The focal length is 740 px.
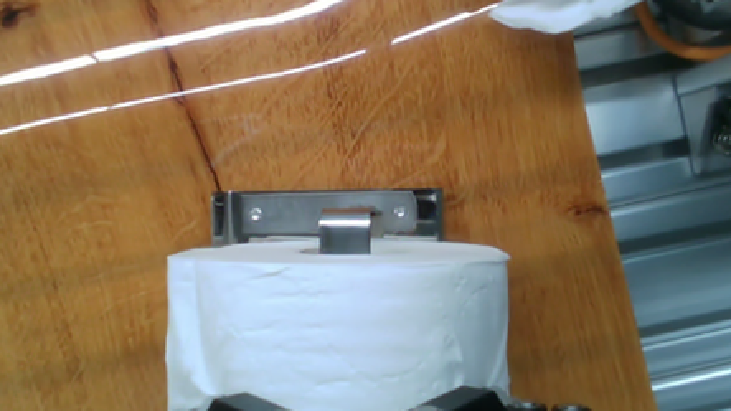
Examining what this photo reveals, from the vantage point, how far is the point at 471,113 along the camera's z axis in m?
0.335

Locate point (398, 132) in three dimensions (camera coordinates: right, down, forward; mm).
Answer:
(15, -33, 335)

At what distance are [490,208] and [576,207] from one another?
39 millimetres

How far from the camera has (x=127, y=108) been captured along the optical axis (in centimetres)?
33.5

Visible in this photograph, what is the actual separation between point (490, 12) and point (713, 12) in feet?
0.299

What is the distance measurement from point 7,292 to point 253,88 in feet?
0.468

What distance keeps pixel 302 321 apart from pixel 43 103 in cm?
18.6

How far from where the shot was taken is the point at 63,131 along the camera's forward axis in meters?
0.335

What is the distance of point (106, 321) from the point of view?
1.101ft

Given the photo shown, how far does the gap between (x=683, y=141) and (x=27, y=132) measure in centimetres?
29.5

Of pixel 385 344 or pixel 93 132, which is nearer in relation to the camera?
pixel 385 344

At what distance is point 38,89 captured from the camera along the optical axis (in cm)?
33.5

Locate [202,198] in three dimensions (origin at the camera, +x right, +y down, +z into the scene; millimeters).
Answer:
(-74, -3, 336)

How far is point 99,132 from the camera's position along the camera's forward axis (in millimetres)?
335

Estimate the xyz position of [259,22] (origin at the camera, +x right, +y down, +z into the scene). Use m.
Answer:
(-0.048, -0.083, 0.335)

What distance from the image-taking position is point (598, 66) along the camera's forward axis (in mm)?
336

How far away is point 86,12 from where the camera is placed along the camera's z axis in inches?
13.17

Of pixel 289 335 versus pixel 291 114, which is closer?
pixel 289 335

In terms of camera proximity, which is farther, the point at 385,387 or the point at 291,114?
the point at 291,114

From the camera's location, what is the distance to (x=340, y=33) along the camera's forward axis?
1.098 feet

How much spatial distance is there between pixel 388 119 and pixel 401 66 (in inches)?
0.96
